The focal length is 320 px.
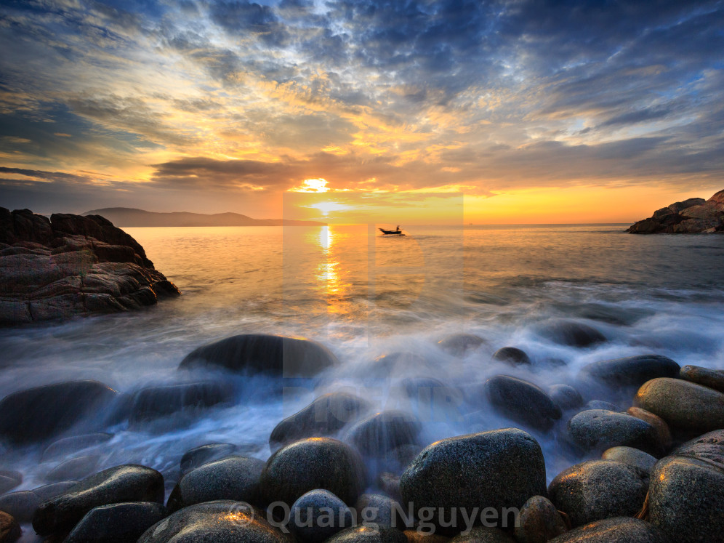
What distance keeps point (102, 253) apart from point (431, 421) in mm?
12306

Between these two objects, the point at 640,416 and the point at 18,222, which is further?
the point at 18,222

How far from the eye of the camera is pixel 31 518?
3100mm

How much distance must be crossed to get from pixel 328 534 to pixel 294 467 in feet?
2.20

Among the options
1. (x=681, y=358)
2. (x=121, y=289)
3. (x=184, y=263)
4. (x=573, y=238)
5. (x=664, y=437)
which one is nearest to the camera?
(x=664, y=437)

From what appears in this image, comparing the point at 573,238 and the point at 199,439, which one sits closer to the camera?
the point at 199,439

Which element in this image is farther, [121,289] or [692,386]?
[121,289]

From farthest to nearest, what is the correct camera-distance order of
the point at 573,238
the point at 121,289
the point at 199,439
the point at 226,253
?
the point at 573,238 → the point at 226,253 → the point at 121,289 → the point at 199,439

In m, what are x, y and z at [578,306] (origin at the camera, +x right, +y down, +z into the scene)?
(7.16, 1.17, 10.36)

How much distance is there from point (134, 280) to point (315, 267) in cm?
1100

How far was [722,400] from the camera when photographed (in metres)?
3.87

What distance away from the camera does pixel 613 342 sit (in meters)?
7.22

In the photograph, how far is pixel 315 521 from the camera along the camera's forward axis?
2499mm

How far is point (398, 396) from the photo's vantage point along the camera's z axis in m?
5.19

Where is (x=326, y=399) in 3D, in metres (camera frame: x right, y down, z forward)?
(-0.50, 1.87, 4.70)

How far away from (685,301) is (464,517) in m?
12.6

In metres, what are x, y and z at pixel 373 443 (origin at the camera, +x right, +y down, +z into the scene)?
(0.15, 2.12, 3.96)

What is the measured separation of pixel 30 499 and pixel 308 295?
1037 centimetres

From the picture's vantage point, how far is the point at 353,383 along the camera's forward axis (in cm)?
579

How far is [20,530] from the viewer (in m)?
2.96

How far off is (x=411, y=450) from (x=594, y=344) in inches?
226

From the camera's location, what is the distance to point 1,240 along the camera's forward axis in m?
10.4

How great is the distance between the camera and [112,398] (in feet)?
17.0
